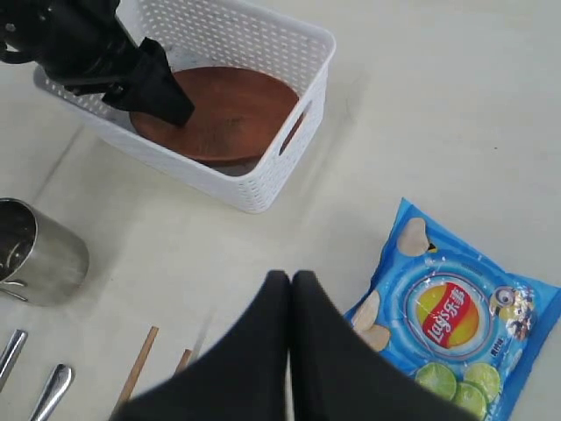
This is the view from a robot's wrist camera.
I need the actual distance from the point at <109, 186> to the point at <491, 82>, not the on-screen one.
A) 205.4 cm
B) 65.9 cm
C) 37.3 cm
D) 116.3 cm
C
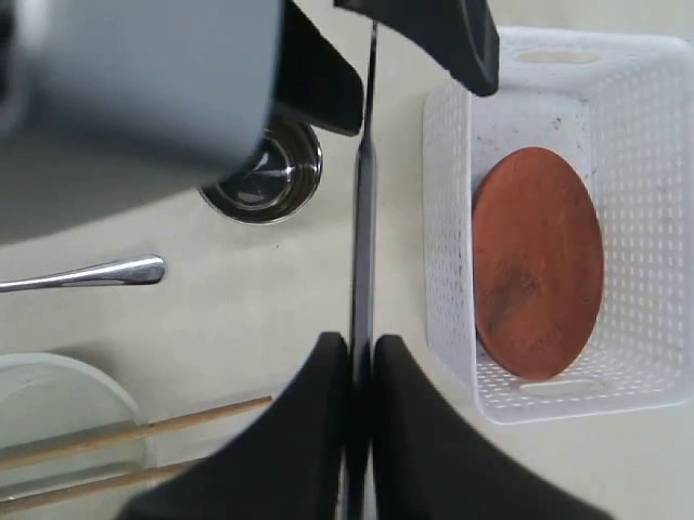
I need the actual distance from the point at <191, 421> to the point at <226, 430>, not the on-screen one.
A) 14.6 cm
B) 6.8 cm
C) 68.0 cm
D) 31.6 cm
B
